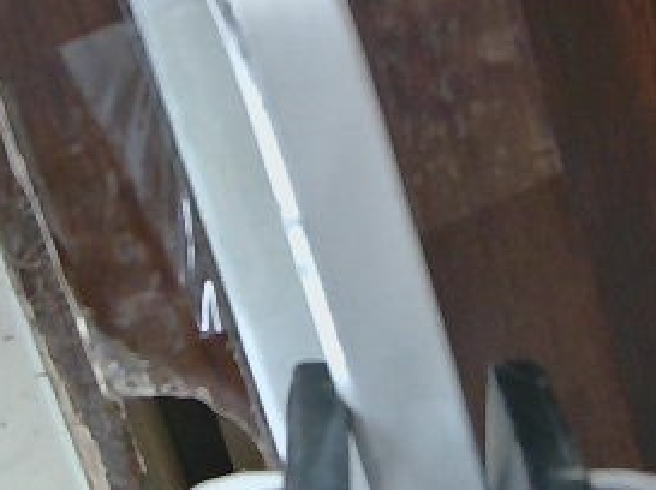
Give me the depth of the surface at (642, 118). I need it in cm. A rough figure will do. 24cm
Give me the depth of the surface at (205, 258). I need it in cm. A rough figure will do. 23cm
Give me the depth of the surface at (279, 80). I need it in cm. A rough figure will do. 14cm
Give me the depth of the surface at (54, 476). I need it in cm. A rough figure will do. 24cm
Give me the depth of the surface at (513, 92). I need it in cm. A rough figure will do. 24cm
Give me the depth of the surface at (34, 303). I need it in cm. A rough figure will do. 22cm
